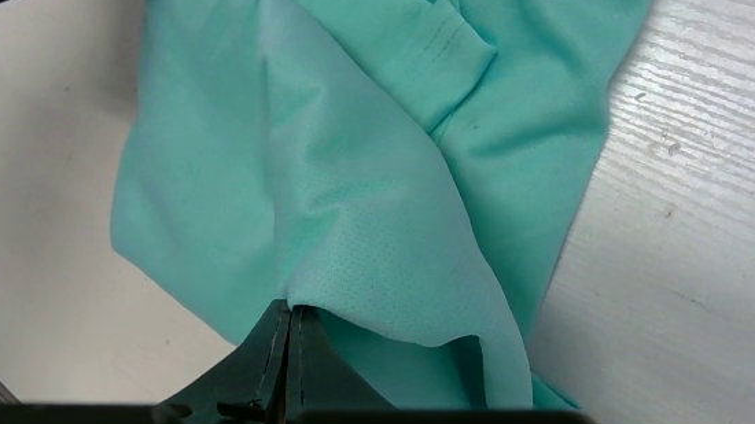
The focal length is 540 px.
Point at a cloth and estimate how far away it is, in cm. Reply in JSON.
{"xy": [368, 135], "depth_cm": 17.5}
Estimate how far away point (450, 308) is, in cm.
14.9
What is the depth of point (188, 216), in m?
0.258
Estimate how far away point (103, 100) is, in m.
0.338
